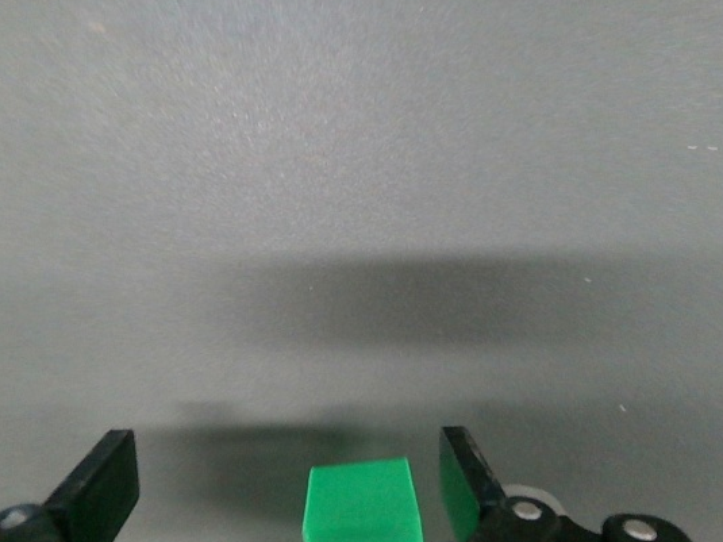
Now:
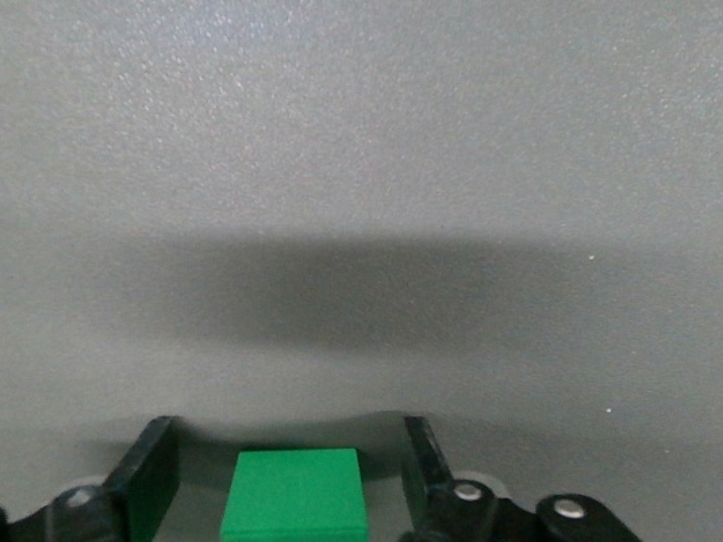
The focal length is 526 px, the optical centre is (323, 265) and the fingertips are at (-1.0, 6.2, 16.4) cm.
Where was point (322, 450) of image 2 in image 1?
[378, 463]
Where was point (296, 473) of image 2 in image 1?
[358, 482]
